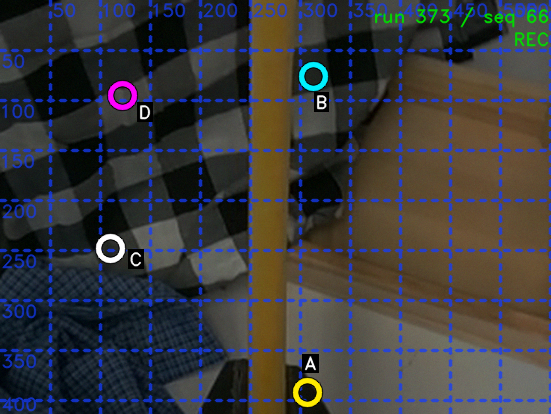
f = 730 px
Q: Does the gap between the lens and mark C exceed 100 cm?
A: Nope
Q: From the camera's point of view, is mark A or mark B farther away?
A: Mark B
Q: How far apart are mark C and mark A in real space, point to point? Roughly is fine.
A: 51 cm
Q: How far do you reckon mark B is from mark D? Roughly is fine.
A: 17 cm
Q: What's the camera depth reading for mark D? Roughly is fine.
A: 51 cm
